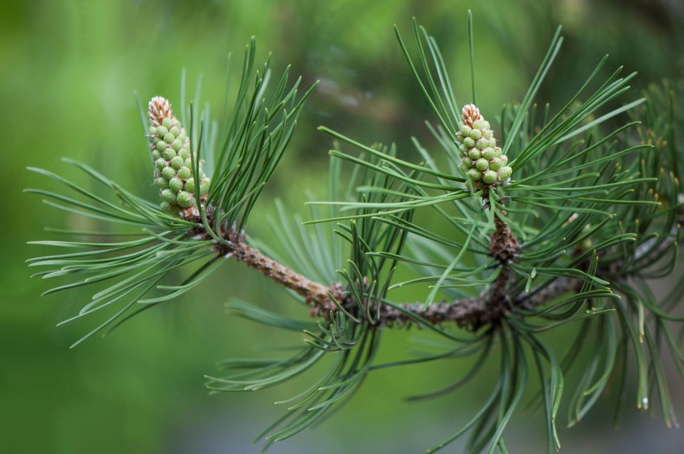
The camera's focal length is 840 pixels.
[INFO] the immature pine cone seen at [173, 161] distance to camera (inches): 9.1
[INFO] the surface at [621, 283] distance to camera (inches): 11.1
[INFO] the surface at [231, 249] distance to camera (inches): 9.7
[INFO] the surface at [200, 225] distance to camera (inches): 9.3
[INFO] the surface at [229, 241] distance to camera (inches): 9.5
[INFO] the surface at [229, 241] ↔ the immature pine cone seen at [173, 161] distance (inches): 1.1
